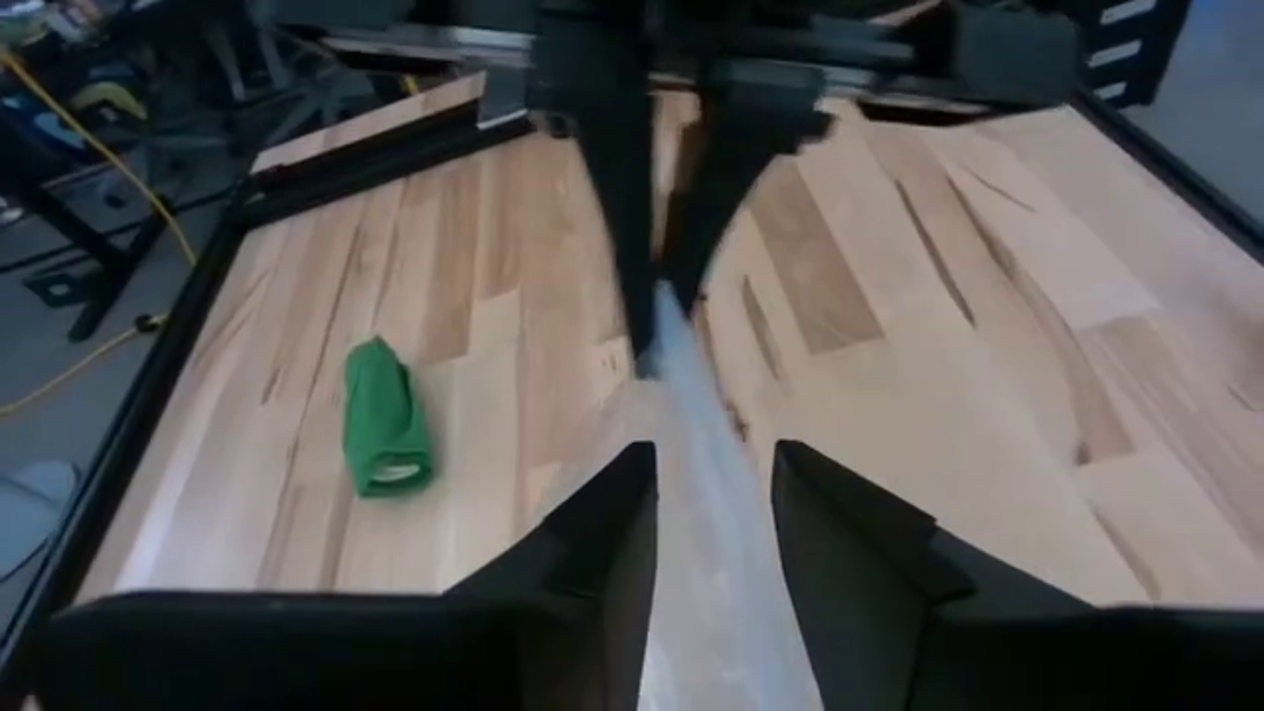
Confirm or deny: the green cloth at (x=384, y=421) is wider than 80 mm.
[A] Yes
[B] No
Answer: [B]
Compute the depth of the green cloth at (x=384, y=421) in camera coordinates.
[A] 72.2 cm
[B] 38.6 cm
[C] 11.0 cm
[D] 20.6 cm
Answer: [B]
